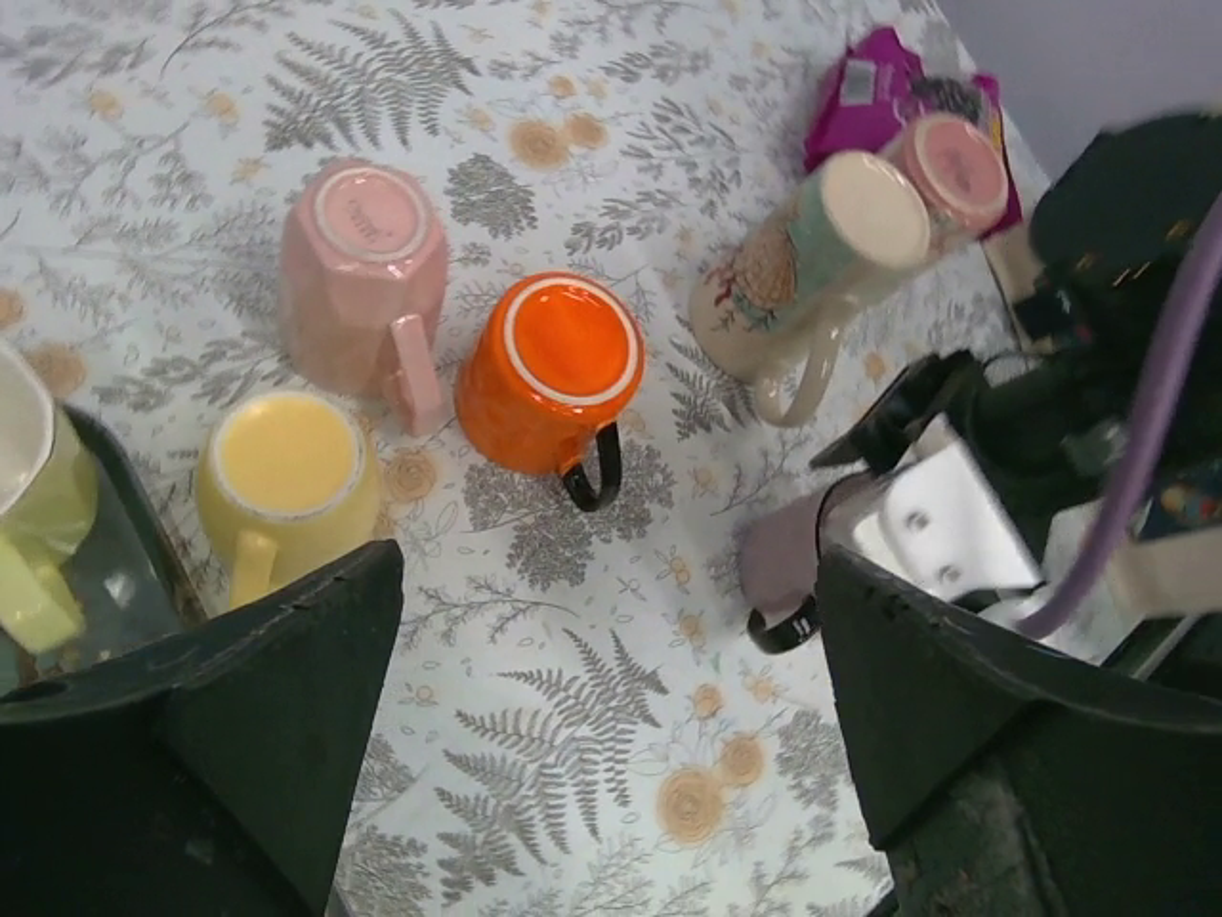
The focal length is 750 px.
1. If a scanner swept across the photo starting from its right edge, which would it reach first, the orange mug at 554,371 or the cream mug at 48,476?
the orange mug
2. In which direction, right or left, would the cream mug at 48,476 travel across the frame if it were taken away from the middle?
left
